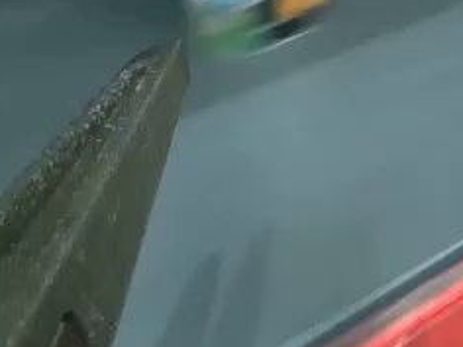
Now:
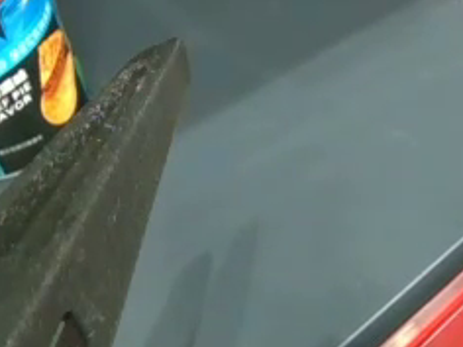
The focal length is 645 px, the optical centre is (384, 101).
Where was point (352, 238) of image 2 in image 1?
out of view
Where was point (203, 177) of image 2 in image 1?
[411, 66]
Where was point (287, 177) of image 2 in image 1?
out of view
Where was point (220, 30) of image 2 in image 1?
out of view
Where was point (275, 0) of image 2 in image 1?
out of view
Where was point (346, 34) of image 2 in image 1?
out of view
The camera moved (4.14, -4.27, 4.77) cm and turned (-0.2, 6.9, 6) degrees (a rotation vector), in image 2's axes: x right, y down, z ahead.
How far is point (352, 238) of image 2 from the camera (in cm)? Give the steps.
In image 1: out of view, so can't triangulate
Estimated depth: about 21.2 cm
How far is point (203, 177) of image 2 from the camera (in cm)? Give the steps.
In image 1: (411, 66)
Lens distortion: small
Corrected for the turn = (411, 66) rotated by (0.2, -6.9, -6) degrees = (329, 65)
Parallax in x = 329 - 203 = 126 px
Pixels from centre = 329 - 384 = -55 px
Depth = (focal length * move right - pixels from centre * move ahead) / parallax = (645 * 4.14 - (-55) * 4.77) / 126 = (2670.3 - (-262.35)) / 126 = 2932.65 / 126 = 23.3 cm
